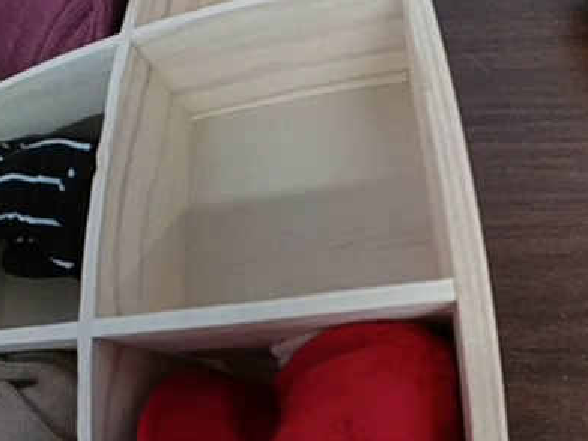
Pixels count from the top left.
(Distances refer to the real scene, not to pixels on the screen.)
the spot at (x=501, y=194) distance from the spot at (x=154, y=297): 10.7 centimetres
further back: the spot at (x=393, y=401) or the spot at (x=223, y=139): the spot at (x=223, y=139)
nearer item, the spot at (x=486, y=65) vs the spot at (x=223, y=336): the spot at (x=223, y=336)
the spot at (x=301, y=115) range from camera: 17.1 centimetres
the spot at (x=154, y=297) depth value: 13.8 centimetres
real distance the spot at (x=301, y=115) to the spot at (x=223, y=139): 2.8 centimetres
the spot at (x=501, y=194) depth: 14.5 centimetres
Euclidean distance the spot at (x=393, y=401) to the spot at (x=486, y=65): 12.8 centimetres
